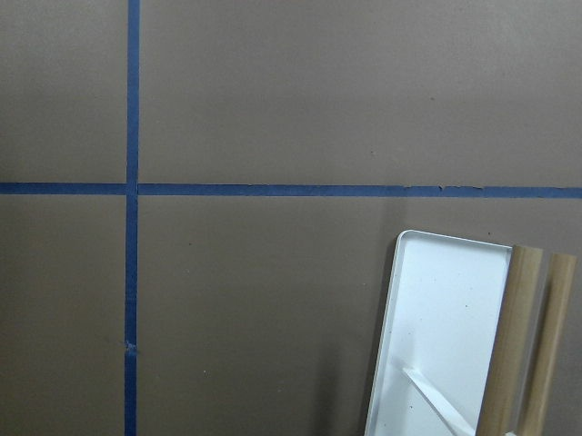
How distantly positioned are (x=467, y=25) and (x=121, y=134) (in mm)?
315

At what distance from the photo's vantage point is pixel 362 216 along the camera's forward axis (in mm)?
366

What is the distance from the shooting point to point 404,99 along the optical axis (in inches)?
14.51

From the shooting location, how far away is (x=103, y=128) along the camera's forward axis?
0.358 metres

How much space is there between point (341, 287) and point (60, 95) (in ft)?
0.949

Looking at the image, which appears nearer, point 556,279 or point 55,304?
point 556,279

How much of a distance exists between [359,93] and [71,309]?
30.7 centimetres

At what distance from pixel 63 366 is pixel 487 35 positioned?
1.523ft

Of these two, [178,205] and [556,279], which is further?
[178,205]

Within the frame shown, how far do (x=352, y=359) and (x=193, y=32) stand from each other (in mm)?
312

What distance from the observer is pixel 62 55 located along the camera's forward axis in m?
0.357

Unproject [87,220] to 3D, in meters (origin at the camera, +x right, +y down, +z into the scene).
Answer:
(-0.172, 0.000, 0.357)

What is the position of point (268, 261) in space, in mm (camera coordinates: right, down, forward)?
(-19, 35, 363)

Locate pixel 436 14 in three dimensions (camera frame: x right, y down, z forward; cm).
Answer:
(12.7, -18.1, 37.0)

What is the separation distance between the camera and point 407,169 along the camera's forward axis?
36.8 centimetres

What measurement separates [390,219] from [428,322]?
0.312 feet

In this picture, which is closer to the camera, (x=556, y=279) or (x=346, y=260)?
(x=556, y=279)

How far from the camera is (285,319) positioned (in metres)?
0.363

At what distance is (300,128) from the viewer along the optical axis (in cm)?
36.5

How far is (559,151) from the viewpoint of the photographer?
37.4 cm

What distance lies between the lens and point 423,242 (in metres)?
0.368
